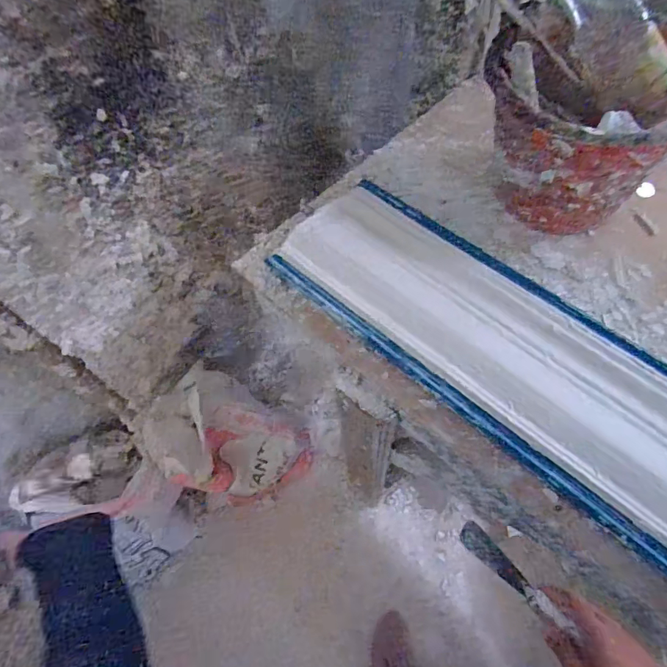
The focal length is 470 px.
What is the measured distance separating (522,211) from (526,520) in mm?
427

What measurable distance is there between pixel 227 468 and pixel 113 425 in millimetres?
311

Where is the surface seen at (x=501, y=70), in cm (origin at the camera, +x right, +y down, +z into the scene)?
(21.0, -32.6, 57.8)

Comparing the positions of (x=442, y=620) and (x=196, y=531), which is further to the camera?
(x=196, y=531)

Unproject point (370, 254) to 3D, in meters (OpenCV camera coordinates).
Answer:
(0.050, -0.102, 0.607)

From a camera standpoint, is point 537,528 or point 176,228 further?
point 176,228

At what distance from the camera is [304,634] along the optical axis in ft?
3.807

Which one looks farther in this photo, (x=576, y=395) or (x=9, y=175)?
(x=9, y=175)

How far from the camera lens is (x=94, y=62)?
0.594 metres

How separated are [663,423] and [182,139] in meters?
0.761

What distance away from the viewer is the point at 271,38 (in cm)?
80.3

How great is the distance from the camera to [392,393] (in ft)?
2.000

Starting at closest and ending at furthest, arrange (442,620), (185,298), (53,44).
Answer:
(53,44) < (185,298) < (442,620)

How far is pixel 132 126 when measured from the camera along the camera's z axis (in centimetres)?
67.7

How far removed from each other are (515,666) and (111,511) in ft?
3.236

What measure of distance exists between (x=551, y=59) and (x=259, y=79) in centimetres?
46.0

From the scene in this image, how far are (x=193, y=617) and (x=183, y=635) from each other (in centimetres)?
4.6

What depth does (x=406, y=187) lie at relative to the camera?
2.474 feet

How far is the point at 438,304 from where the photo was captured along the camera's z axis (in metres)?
0.573

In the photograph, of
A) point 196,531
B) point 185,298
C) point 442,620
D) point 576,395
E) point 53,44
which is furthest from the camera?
point 196,531

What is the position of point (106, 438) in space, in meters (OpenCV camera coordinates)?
(-0.545, 0.255, 1.161)

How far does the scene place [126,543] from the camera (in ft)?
3.566

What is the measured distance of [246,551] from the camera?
129.4 centimetres
